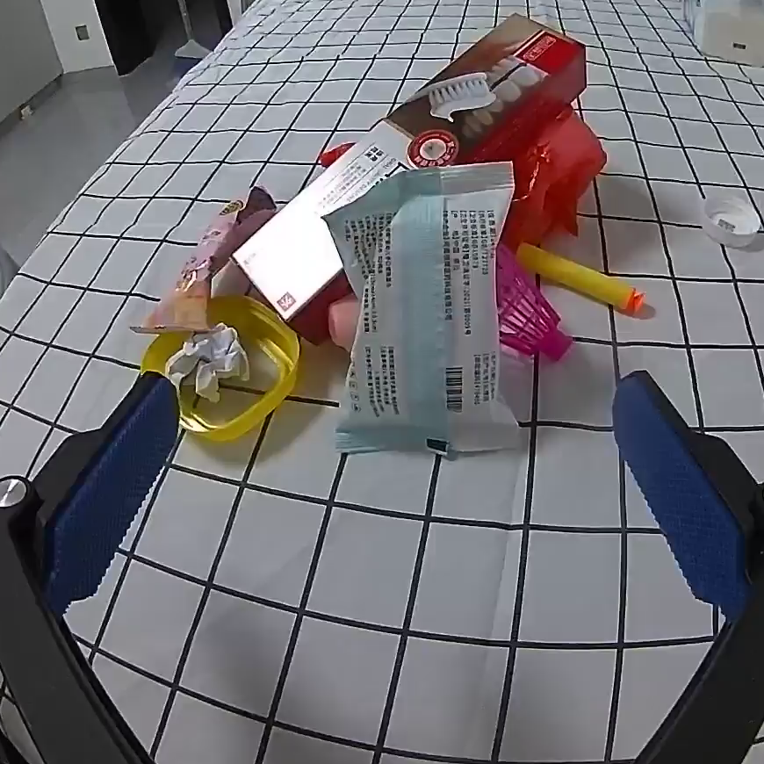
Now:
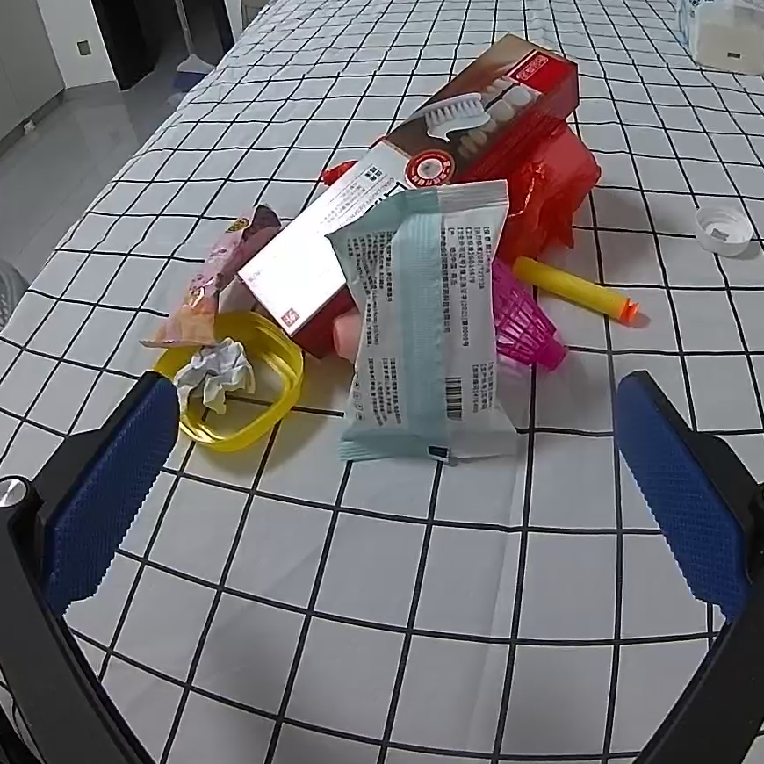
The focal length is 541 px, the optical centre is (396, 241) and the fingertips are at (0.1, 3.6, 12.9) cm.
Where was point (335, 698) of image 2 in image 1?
[329, 702]
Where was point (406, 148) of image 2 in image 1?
[408, 128]
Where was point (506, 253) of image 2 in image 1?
[509, 238]
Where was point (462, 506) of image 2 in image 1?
[461, 502]
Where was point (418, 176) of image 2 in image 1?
[421, 157]
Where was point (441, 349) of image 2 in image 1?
[442, 337]
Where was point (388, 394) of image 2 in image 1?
[386, 384]
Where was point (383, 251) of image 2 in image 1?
[382, 234]
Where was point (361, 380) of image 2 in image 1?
[357, 369]
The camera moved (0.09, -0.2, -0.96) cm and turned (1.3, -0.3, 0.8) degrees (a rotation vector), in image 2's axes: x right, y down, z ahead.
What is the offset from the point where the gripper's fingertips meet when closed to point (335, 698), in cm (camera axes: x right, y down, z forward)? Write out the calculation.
Match in image 1: (329, 702)
Lens distortion: large, but it has little effect on this depth
Without the rotation = (329, 702) rotated by (-1.3, 0.3, -0.8) degrees = (337, 724)
Shift in y = 724 - 698 = 26 px
Pixels from centre = 724 - 241 = 483 px
Depth = (focal length · move down - pixels from centre · move ahead) / shift = (541 · (-0.2) - 483 · (-0.96)) / 26 = (-108.2 - (-463.68)) / 26 = 355.48 / 26 = 13.7 cm
Right of the camera ≈ -2.1 cm
Down from the camera ≈ 16.0 cm
From the fingertips = (right, down, depth) - fingertips = (-2.1, 16.0, 13.7) - (0.1, 3.6, 12.9) = (-2.2, 12.4, 0.8) cm
Between the fingers? no
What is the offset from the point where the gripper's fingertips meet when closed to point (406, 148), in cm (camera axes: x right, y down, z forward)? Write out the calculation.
Match in image 1: (408, 128)
Lens distortion: small
Without the rotation = (408, 128) rotated by (-1.3, 0.3, -0.8) degrees = (409, 141)
Shift in y = 141 - 148 = -7 px, too small to triangulate
Depth by eye ≈ 27.8 cm
Right of the camera = (x - centre x) · depth / focal length = (406 - 396) · 27.8 / 541 = 0.5 cm
Down from the camera = (y - centre y) · depth / focal length = (148 - 241) · 27.8 / 541 = -4.8 cm
From the fingertips = (right, down, depth) - fingertips = (0.5, -4.8, 27.8) - (0.1, 3.6, 12.9) = (0.4, -8.4, 14.9) cm
Between the fingers? no
